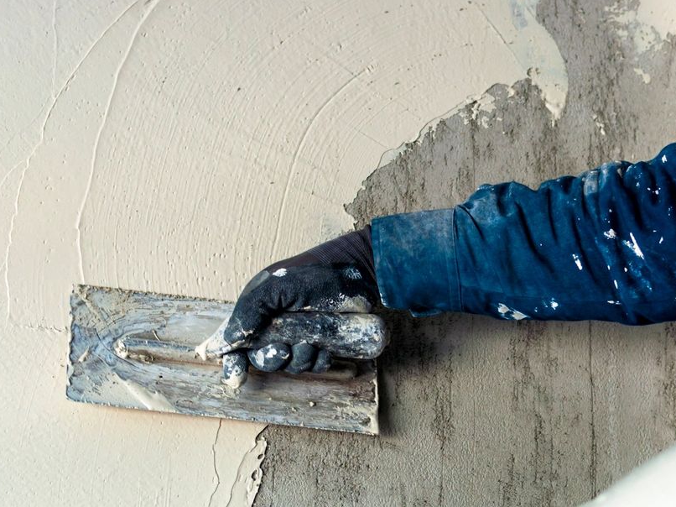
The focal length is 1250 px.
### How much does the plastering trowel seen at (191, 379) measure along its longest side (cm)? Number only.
27.5

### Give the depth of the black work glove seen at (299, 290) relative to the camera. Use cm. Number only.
108.9

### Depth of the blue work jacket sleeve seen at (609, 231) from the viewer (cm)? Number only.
107.8

